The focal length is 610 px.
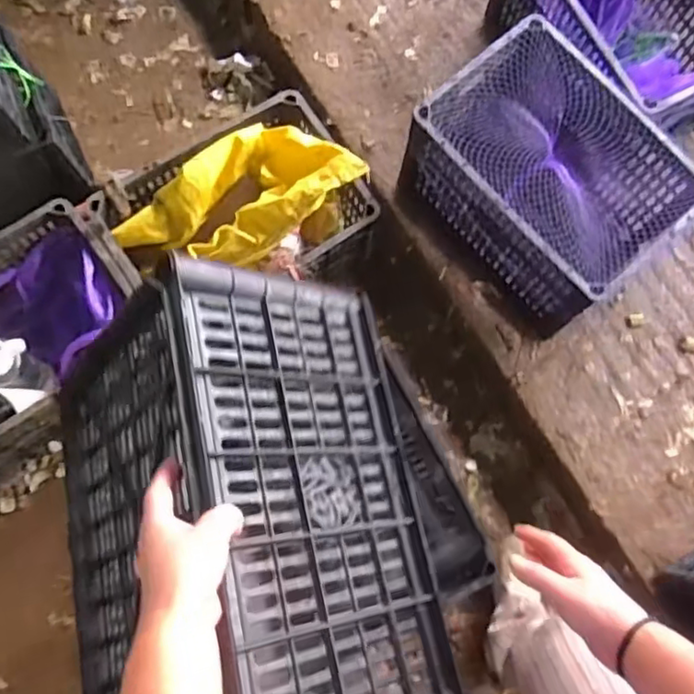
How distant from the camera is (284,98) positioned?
3.861 ft

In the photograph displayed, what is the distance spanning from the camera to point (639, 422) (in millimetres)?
1131

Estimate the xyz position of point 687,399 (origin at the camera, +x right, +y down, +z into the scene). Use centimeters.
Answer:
(64.6, 10.1, 115.0)

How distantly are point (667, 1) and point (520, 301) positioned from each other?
2.204ft

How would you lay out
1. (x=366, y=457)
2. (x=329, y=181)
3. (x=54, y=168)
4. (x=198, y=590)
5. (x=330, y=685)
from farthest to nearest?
(x=54, y=168) > (x=329, y=181) > (x=366, y=457) > (x=330, y=685) > (x=198, y=590)

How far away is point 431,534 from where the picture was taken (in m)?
0.739

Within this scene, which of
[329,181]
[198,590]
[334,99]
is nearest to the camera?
[198,590]

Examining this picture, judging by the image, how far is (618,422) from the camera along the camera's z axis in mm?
1127

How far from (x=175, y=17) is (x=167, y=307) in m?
1.202

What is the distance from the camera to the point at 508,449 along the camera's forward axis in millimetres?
1211

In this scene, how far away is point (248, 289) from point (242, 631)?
11.53 inches

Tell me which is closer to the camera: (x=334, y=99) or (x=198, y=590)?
(x=198, y=590)

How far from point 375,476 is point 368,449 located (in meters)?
0.026

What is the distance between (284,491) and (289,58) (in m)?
1.088

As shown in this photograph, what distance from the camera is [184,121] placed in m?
1.387

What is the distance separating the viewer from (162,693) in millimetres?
331

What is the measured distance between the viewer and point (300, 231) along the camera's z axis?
1.171 m

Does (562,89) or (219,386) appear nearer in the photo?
(219,386)

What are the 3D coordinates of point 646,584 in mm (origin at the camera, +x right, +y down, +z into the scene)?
(538, 428, 1056)

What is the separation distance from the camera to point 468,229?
1149 mm

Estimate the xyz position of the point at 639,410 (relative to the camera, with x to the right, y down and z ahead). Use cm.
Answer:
(55.1, 12.1, 113.9)

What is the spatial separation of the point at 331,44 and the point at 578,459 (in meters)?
0.979

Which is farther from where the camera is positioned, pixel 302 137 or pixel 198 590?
pixel 302 137
